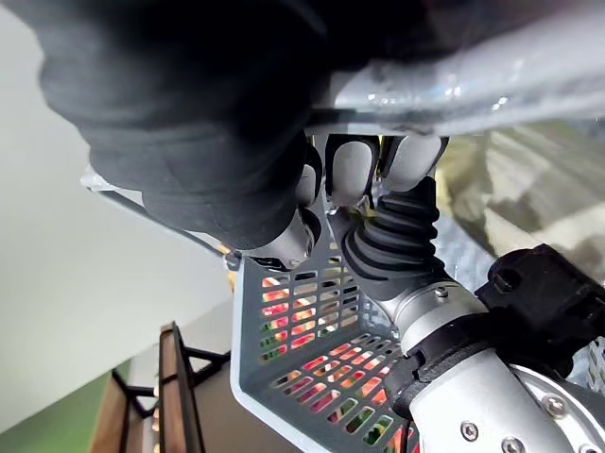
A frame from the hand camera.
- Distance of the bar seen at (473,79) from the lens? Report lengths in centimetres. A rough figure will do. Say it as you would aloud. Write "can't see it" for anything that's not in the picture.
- six centimetres
